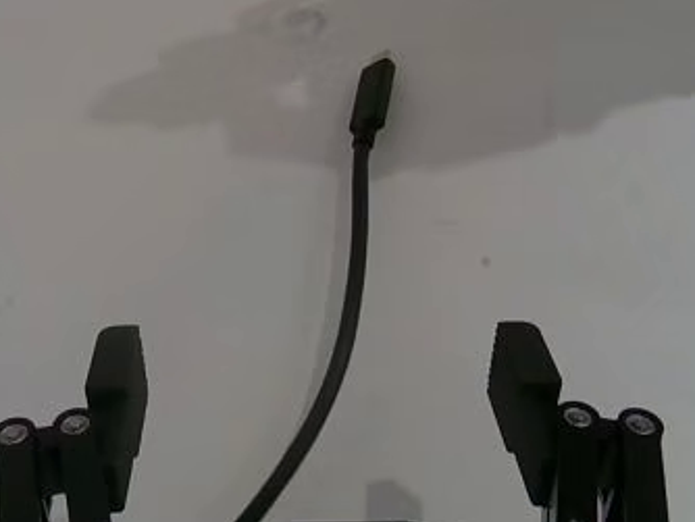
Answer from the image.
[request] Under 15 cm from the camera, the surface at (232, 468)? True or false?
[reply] false
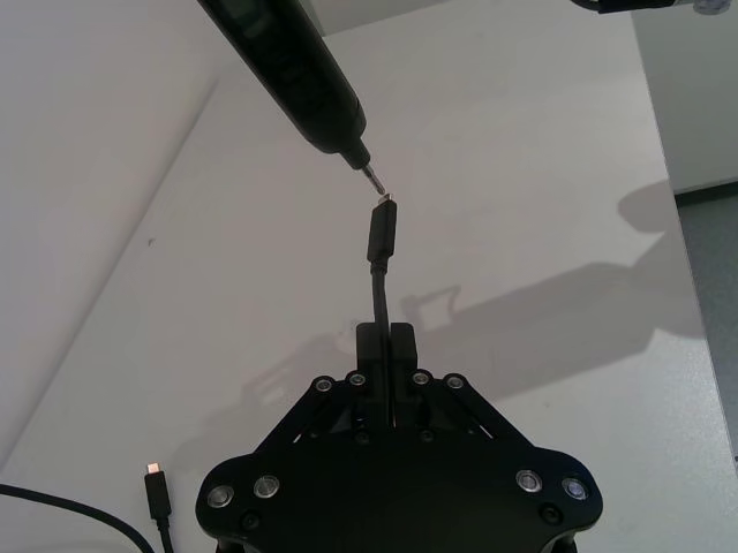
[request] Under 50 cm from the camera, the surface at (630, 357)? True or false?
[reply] true
